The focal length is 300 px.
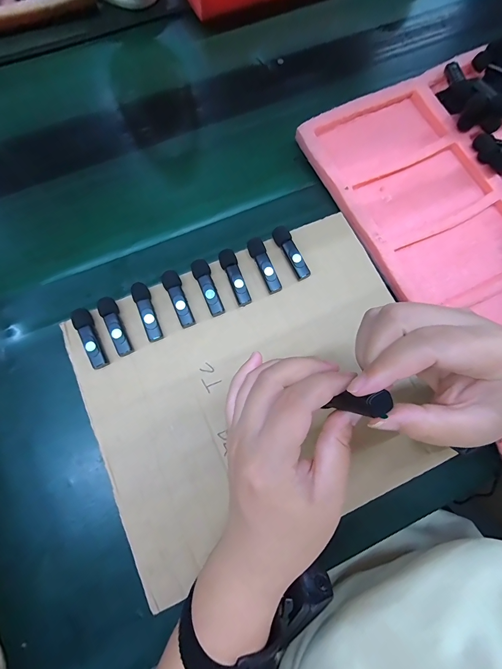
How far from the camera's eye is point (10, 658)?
0.281m

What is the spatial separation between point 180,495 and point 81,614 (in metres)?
0.148

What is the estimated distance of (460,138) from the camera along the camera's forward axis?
1.305 ft

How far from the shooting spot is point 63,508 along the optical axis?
0.316 m

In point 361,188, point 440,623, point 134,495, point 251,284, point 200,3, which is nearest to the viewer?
point 440,623

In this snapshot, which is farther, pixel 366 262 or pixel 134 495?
pixel 366 262

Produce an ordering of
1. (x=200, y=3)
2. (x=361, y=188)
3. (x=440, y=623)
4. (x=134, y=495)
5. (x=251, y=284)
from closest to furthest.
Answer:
(x=440, y=623), (x=134, y=495), (x=251, y=284), (x=361, y=188), (x=200, y=3)

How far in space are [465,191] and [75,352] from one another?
0.514 m

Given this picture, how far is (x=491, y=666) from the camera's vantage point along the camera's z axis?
17.3cm

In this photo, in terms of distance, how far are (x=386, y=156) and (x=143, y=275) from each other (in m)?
0.351

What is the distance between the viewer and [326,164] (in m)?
0.381

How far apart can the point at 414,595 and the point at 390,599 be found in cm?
1.7

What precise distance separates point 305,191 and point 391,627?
0.438 meters

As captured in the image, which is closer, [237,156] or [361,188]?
[361,188]

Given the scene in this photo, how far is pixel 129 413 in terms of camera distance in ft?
1.004

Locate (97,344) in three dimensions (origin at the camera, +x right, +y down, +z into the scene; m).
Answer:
(-0.159, 0.010, 0.313)

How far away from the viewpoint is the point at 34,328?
347 mm

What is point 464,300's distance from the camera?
14.06 inches

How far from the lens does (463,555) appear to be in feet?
0.754

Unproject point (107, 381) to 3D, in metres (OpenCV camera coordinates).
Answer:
(-0.148, 0.049, 0.313)

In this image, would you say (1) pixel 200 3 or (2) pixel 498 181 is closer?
(2) pixel 498 181

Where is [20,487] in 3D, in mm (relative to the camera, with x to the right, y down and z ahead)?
(-238, 158, 313)

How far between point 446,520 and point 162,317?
416 millimetres
